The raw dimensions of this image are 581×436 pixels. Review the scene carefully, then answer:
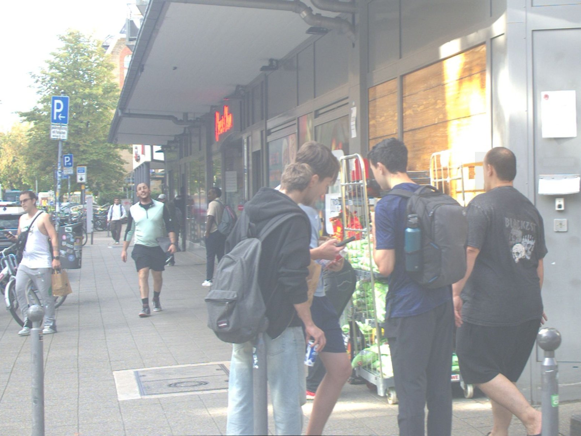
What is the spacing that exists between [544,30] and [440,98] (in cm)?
202

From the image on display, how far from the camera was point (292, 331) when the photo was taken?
20.3ft

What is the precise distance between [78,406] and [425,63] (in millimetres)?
4012

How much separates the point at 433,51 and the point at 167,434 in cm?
402

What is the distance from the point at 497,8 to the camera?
28.0ft

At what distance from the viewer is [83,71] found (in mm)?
78297

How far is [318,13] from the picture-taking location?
12.3 metres

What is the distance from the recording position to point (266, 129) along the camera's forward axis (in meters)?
20.2

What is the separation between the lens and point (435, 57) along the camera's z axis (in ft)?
33.1

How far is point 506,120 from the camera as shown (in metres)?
8.42

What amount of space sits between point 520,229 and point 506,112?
1915 mm

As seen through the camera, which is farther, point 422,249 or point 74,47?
point 74,47

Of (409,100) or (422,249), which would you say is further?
(409,100)

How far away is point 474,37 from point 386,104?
2866 mm

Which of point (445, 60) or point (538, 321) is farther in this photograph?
point (445, 60)

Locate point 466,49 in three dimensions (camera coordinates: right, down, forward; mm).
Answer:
(1305, -1236, 9240)

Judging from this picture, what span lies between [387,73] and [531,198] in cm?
513

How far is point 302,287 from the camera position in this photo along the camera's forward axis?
608cm

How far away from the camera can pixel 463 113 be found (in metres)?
9.40

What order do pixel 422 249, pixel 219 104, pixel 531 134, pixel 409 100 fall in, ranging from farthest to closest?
pixel 219 104, pixel 409 100, pixel 531 134, pixel 422 249

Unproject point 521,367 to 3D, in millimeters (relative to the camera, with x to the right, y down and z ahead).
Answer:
(1236, 796, 6696)

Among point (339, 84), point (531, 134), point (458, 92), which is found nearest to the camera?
point (531, 134)

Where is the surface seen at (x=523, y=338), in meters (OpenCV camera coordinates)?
(1.24, 0.64, 6.64)
